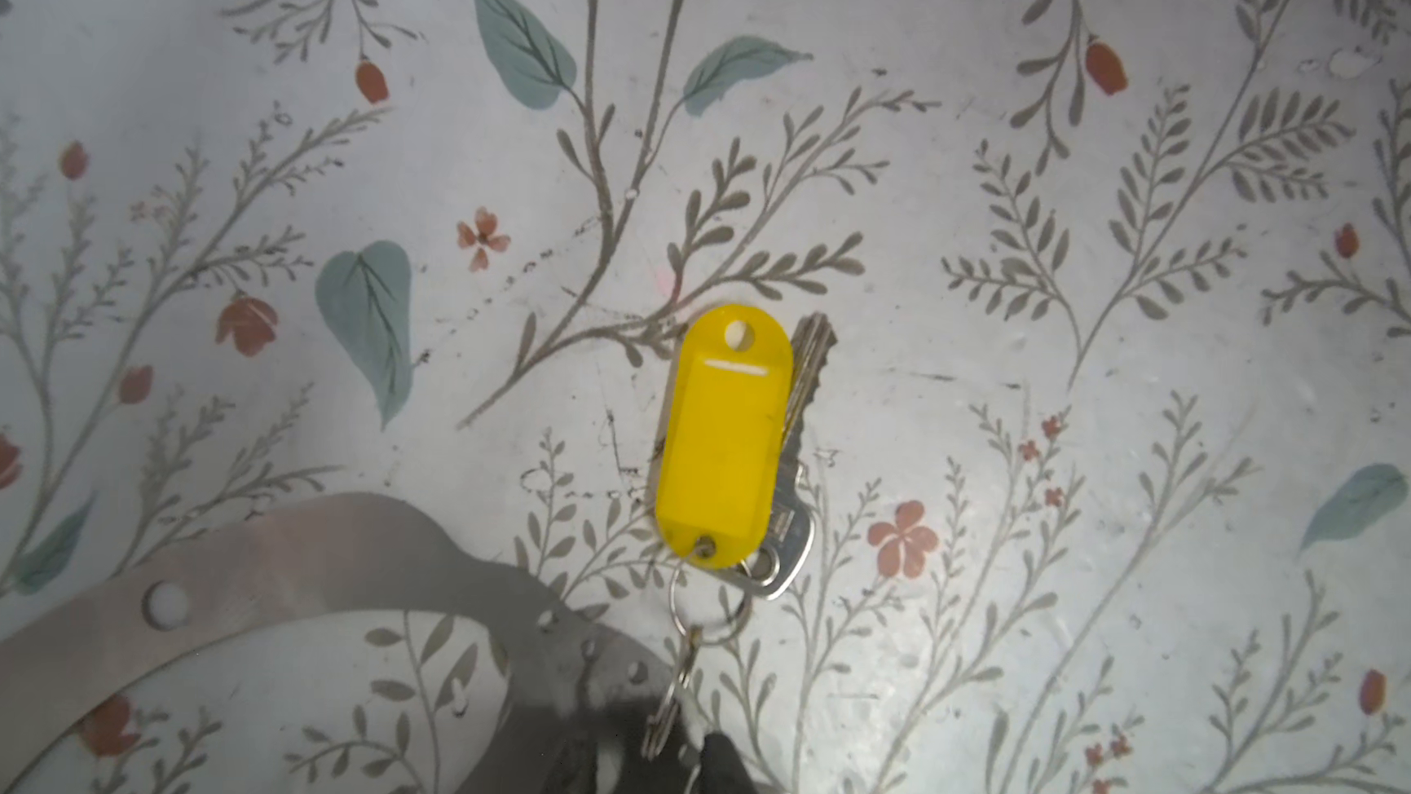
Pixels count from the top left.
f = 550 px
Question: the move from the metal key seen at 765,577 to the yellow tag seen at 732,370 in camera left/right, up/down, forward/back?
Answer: Left: 7 mm, up: 38 mm, back: 4 mm.

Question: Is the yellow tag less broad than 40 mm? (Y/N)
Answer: Y.

